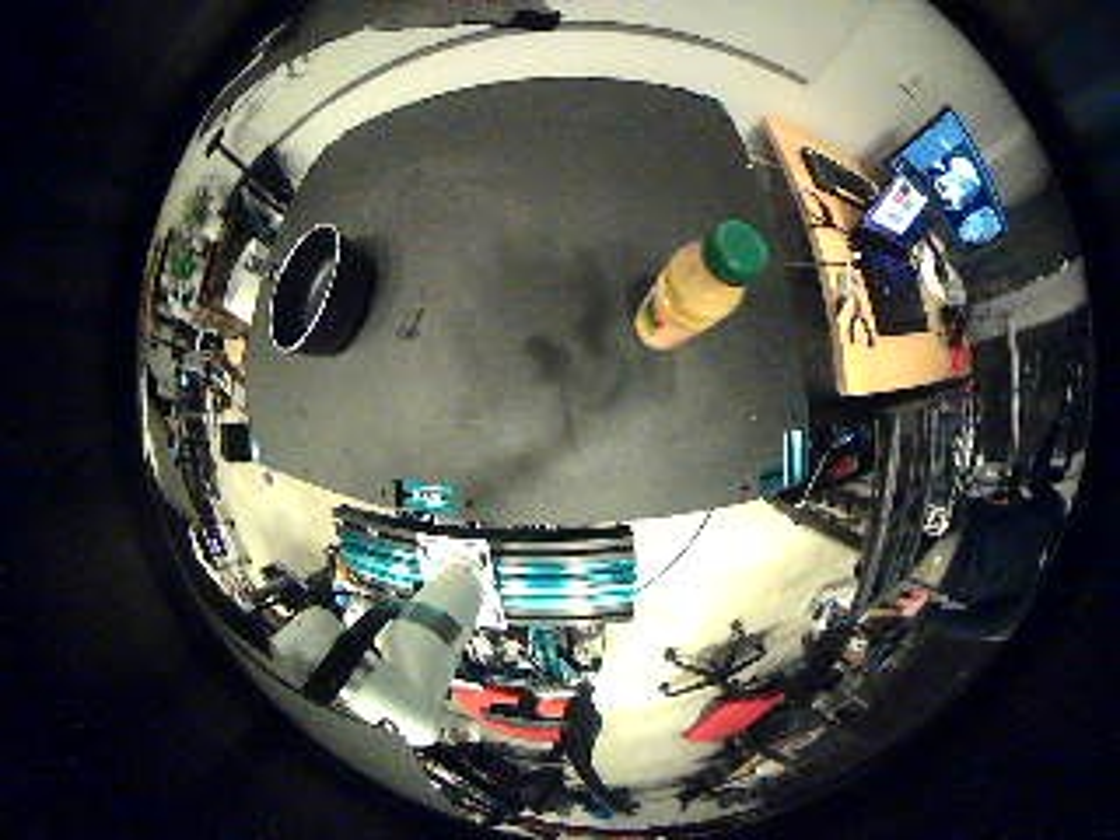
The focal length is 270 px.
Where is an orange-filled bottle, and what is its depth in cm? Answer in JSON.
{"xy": [698, 288], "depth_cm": 18.1}
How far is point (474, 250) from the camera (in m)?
0.351
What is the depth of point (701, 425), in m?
0.330
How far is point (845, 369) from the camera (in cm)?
38.1
